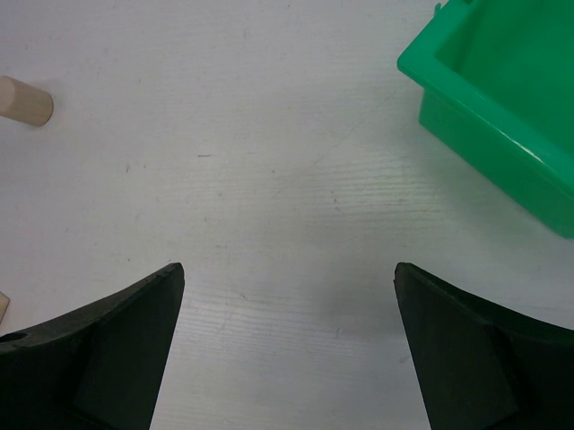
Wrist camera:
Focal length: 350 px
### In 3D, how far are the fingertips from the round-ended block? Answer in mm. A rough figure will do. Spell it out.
two hundred forty-seven millimetres

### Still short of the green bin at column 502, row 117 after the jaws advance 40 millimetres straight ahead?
nope

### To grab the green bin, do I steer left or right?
right

